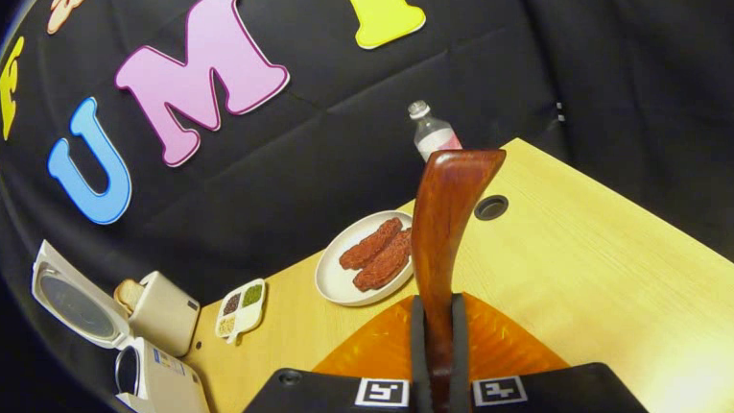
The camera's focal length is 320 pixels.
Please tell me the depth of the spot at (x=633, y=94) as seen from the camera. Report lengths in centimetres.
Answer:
41.1 cm
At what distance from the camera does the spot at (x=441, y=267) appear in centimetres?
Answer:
11.4 cm
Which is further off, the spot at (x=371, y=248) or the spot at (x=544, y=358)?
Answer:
the spot at (x=371, y=248)
